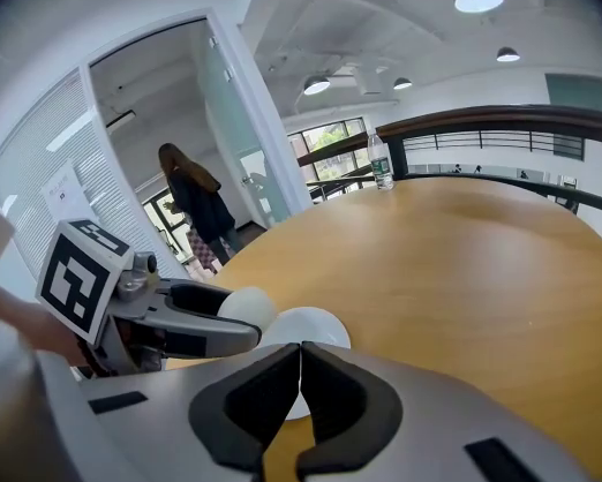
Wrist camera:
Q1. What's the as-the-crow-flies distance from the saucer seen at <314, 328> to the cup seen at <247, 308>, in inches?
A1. 4.4 in

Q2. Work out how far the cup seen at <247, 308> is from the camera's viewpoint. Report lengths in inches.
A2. 6.0 in

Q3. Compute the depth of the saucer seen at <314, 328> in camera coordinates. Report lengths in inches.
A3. 8.7 in

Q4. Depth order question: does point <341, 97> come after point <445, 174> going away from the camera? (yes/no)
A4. yes

